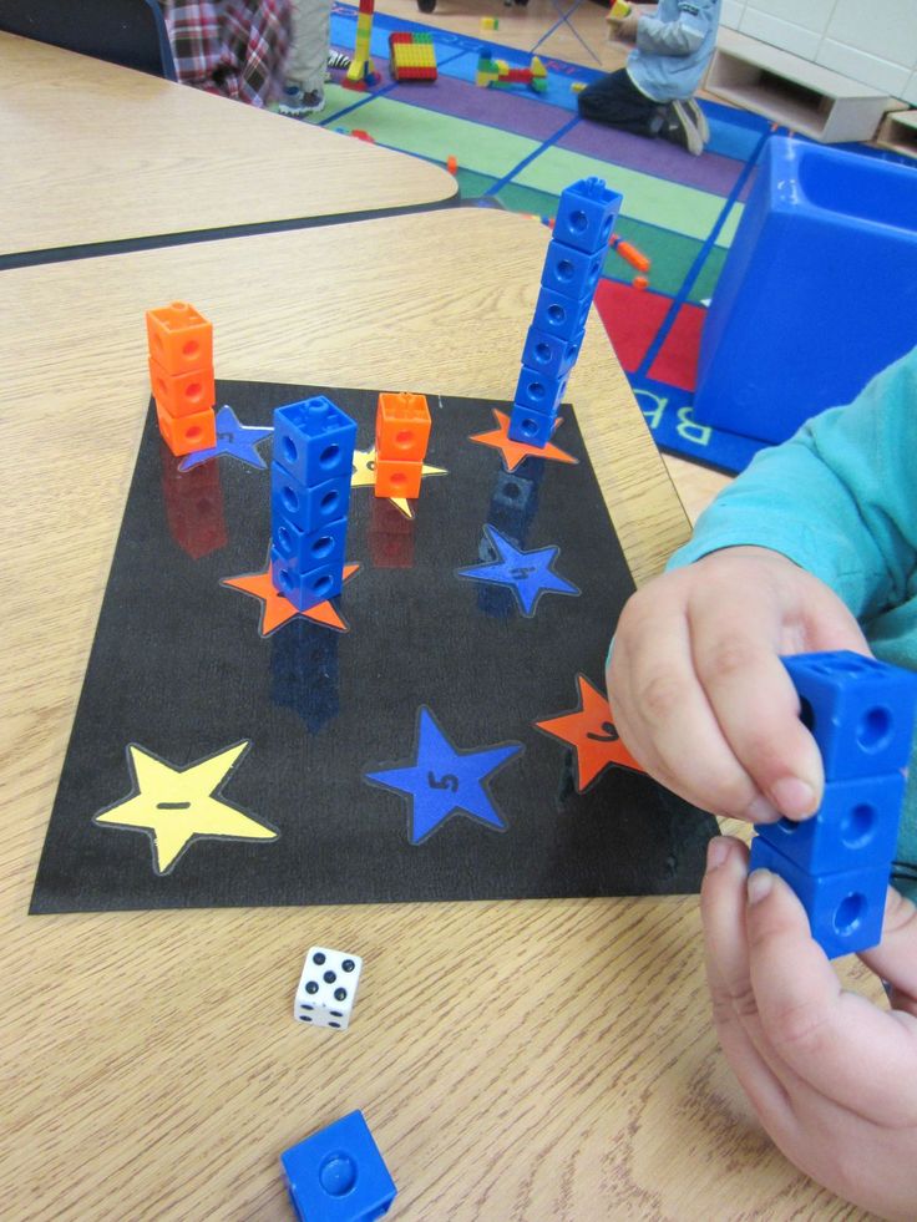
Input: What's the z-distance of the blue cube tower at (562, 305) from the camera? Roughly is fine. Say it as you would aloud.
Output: four hundred twenty-eight millimetres
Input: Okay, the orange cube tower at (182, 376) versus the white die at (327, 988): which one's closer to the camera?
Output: the white die
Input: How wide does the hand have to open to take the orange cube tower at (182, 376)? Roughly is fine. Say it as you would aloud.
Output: twenty-one millimetres
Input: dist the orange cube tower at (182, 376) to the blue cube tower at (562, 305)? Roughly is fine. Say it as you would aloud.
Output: one hundred thirty-six millimetres
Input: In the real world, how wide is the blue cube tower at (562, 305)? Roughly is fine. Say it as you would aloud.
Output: eighteen millimetres
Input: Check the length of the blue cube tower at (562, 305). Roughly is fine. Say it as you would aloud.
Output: ninety-seven millimetres
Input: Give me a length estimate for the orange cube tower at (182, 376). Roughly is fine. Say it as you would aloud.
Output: fifty millimetres
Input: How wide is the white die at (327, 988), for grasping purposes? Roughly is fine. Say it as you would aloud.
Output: eighteen millimetres
